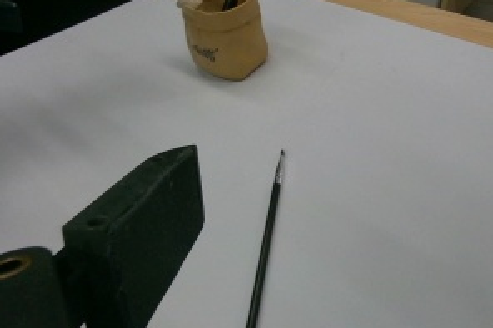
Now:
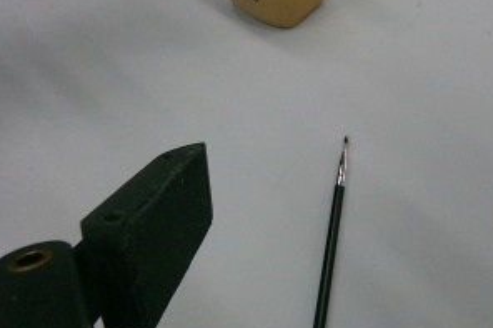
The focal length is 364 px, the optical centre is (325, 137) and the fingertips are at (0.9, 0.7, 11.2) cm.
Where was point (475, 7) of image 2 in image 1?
[384, 52]
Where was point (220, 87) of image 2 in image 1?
[186, 126]
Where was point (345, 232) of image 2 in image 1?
[281, 226]
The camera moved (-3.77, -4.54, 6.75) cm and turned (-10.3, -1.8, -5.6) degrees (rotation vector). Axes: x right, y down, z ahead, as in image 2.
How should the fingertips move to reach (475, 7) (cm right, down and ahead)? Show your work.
Match in image 1: (384, 52)
Lens distortion: small
With the camera's turn undone = (384, 52) rotated by (10.3, 1.8, 5.6) degrees = (412, -14)
Shift in x = 412 − 475 = -63 px
Pixels from centre = 412 − 325 = 87 px
Depth = (focal length × move right − pixels from centre × move ahead) ÷ shift = (364 × (-3.77) − 87 × 6.75) ÷ (-63) = (-1372.28 − 587.25) ÷ (-63) = -1959.53 ÷ (-63) = 31.1 cm
Right of the camera ≈ 12.9 cm
Down from the camera ≈ -11.3 cm
Offset = (right, down, depth) − fingertips = (12.9, -11.3, 31.1) − (0.9, 0.7, 11.2) = (12.0, -12.0, 19.9) cm
Between the fingers? no
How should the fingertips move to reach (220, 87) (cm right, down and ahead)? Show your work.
Match in image 1: (186, 126)
Lens distortion: small
With the camera's turn undone = (186, 126) rotated by (10.3, 1.8, 5.6) degrees = (201, 47)
Shift in y = 47 − 87 = -40 px
Pixels from centre = 47 − 137 = -90 px
Depth = (focal length × move down − pixels from centre × move ahead) ÷ shift = (364 × (-4.54) − (-90) × 6.75) ÷ (-40) = (-1652.56 − (-607.5)) ÷ (-40) = -1045.06 ÷ (-40) = 26.1 cm
Right of the camera = (x − centre x) × depth ÷ focal length = (220 − 325) × 26.1 ÷ 364 = -7.5 cm
Down from the camera = (y − centre y) × depth ÷ focal length = (87 − 137) × 26.1 ÷ 364 = -3.6 cm
Offset = (right, down, depth) − fingertips = (-7.5, -3.6, 26.1) − (0.9, 0.7, 11.2) = (-8.4, -4.3, 14.9) cm
Between the fingers? no
